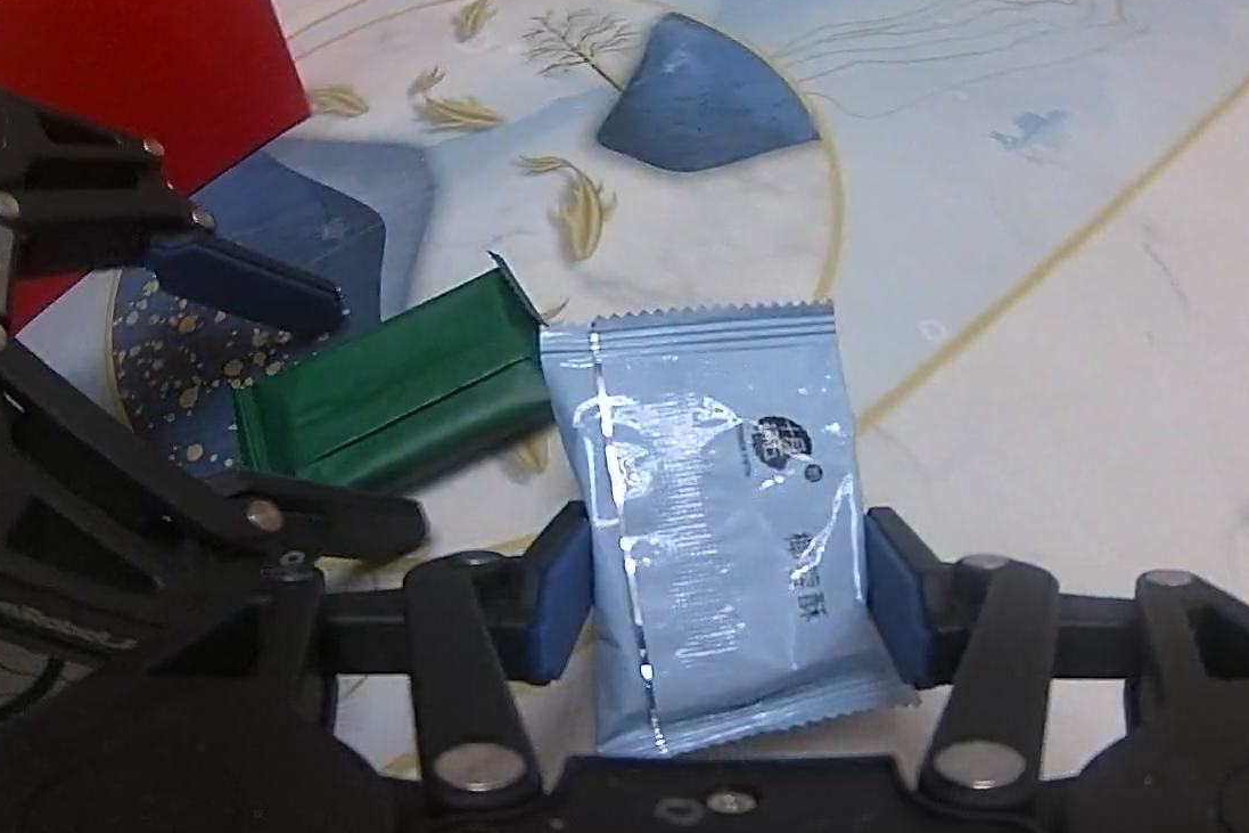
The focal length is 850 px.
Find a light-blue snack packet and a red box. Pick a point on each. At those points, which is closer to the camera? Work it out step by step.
Light-blue snack packet: at (741, 530), depth ≈ 13.6 cm
Red box: at (126, 6), depth ≈ 20.0 cm
Compare the depths: 13.6 < 20.0
Closer to the camera: light-blue snack packet
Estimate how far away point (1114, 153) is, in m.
0.265
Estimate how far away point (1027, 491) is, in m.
0.190
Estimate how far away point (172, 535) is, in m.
0.118
